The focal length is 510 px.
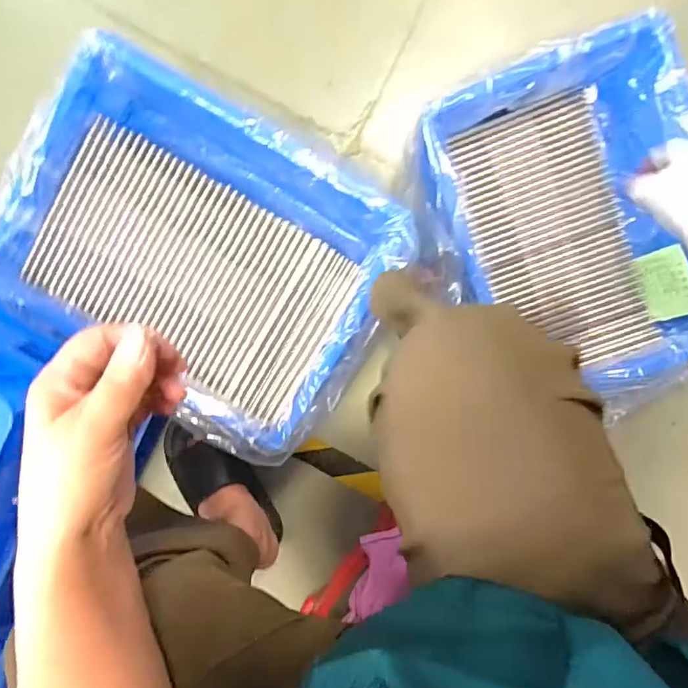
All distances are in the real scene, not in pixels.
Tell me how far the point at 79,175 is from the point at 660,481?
35.93 inches

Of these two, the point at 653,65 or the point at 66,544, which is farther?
the point at 653,65

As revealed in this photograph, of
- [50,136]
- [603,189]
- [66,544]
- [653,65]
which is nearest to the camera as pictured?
[66,544]

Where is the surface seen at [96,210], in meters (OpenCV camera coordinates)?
(-0.295, -0.156, 0.613)

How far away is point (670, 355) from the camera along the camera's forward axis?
663mm

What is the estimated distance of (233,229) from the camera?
0.615 metres

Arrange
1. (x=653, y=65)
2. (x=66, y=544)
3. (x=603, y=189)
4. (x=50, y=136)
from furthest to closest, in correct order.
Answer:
(x=603, y=189)
(x=653, y=65)
(x=50, y=136)
(x=66, y=544)

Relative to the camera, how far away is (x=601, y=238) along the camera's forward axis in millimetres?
758

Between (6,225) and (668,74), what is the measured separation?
0.788 m

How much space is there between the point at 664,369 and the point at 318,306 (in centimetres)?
42.9

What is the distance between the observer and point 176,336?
607 mm

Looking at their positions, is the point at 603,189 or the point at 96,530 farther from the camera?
the point at 603,189

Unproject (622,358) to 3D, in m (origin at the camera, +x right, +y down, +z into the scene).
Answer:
(0.368, 0.023, 0.704)

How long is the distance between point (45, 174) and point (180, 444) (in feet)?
1.252

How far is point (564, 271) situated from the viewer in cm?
76.3

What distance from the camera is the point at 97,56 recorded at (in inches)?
22.65

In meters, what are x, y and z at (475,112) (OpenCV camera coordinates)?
(0.158, -0.279, 0.677)

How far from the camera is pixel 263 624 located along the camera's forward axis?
0.416 meters

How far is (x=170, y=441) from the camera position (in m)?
0.732

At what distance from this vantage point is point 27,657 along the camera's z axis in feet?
0.807

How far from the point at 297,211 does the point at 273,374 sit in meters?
0.220

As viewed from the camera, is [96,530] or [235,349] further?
[235,349]

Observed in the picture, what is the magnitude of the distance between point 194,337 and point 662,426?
70.6 centimetres
